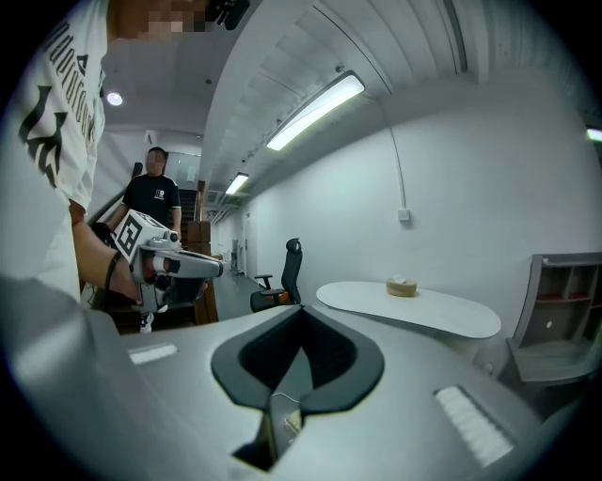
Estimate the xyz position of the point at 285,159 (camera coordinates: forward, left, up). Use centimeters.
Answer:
(235.9, 31.4, 141.2)

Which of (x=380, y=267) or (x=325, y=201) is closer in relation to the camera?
(x=380, y=267)

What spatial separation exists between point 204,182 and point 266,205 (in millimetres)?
1432

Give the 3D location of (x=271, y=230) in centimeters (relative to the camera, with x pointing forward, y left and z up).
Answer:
(277.7, 62.7, 13.7)

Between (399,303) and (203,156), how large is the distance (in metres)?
2.782

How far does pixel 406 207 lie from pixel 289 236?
5.530ft

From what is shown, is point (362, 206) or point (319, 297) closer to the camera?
point (319, 297)

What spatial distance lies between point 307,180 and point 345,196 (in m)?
0.712

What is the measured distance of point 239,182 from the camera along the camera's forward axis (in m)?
2.550

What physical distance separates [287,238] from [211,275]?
2.142 m

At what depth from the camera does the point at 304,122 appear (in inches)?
43.75

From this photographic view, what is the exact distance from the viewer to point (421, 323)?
1.674 ft

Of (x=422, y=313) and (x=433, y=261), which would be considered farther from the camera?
(x=433, y=261)

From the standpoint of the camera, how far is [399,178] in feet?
3.352

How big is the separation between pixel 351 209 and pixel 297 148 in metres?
1.444

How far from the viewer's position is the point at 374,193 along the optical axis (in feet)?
3.964

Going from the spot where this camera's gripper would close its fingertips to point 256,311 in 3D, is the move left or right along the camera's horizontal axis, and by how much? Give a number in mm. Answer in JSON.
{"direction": "left", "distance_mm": 497}

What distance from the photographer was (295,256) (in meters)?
1.681

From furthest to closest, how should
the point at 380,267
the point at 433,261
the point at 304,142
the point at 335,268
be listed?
the point at 304,142
the point at 335,268
the point at 380,267
the point at 433,261

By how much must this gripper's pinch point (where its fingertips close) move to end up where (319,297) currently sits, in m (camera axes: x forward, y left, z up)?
(0.861, -0.124, -0.376)

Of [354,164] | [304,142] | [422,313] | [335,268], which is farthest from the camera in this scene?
[304,142]

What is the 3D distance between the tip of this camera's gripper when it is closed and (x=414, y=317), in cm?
84.9

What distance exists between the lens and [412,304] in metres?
0.707

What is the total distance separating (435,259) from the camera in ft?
2.738

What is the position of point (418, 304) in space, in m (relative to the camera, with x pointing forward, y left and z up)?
(0.691, -0.715, -0.420)

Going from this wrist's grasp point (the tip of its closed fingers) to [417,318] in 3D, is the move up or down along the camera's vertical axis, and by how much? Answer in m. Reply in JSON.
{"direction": "down", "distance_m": 0.371}

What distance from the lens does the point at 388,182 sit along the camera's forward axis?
1.096 meters
